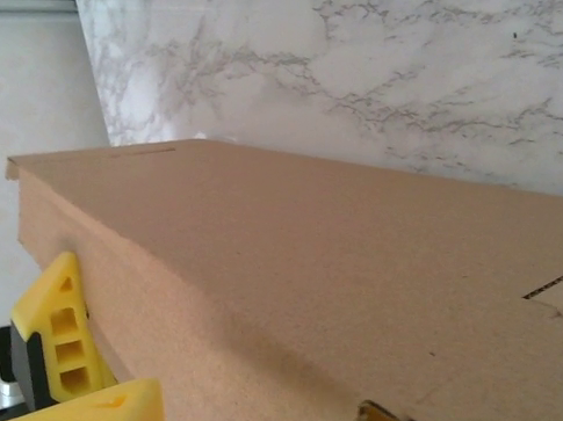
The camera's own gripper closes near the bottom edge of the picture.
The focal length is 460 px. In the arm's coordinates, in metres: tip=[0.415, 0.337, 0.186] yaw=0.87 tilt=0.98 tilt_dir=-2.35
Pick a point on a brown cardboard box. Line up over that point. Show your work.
Brown cardboard box: pixel (289, 289)
Where the gripper would land: (244, 402)
Gap right in the picture ~ -0.009 m, after correcting for the viewing angle (in raw pixels, the point is right of the landing spot)
Gap up in the picture ~ 0.016 m
Picture right, in the arm's axes = (cos(yaw), sin(yaw)) = (cos(0.87), sin(0.87)) = (0.645, 0.764)
Picture up, in the arm's axes = (-sin(yaw), cos(yaw)) = (-0.764, 0.645)
Move = gap right * picture right + gap up * picture up = -0.009 * (0.645, 0.764) + 0.016 * (-0.764, 0.645) = (-0.018, 0.003) m
Target = tip + move = (0.415, 0.337) + (-0.018, 0.003) = (0.397, 0.340) m
Length of the move = sqrt((-0.018)**2 + 0.003**2) = 0.018 m
Lined up before moving (within 0.02 m)? 0.018 < 0.02, so yes
